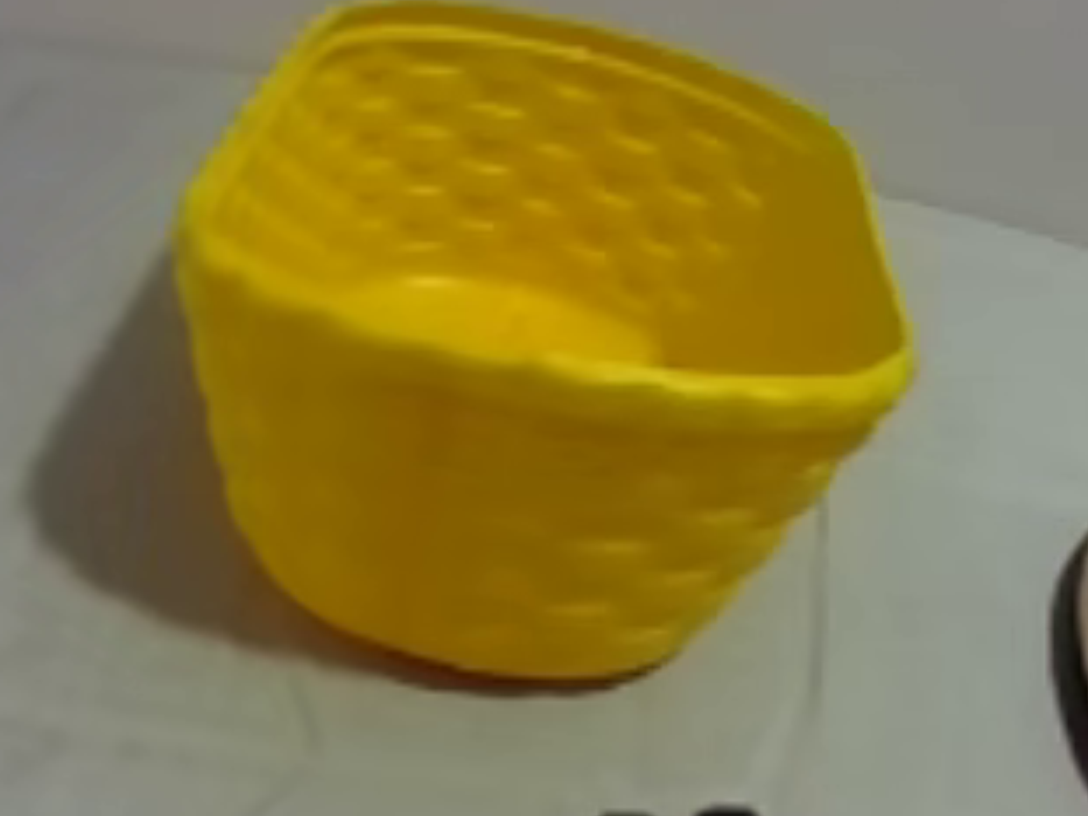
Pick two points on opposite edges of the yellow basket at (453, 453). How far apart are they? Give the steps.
Real size ≈ 17.0 cm
Opposite edges: (179, 232), (846, 454)
Size in pixels = √((846 − 179)² + (454 − 232)²) = 703 px
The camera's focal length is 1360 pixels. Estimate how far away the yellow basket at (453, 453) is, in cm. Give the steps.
Distance = focal length × real size / size in pixels = 1360 × 17.0 / 703 = 32.9 cm
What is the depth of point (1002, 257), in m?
0.69
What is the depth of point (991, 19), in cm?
64.6
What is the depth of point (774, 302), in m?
0.44
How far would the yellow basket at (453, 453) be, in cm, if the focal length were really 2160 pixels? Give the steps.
Distance = focal length × real size / size in pixels = 2160 × 17.0 / 703 = 52.2 cm
